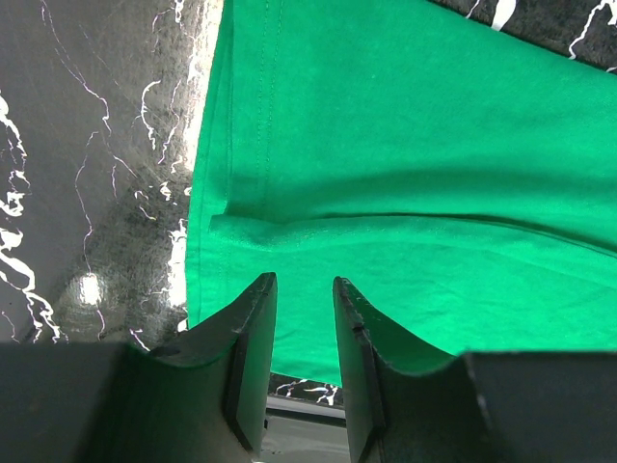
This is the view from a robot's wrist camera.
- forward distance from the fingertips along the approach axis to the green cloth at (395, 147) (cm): 8.8
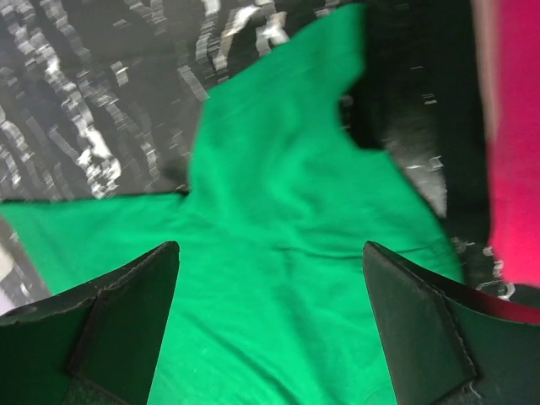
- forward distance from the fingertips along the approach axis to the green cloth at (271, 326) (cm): 3.4
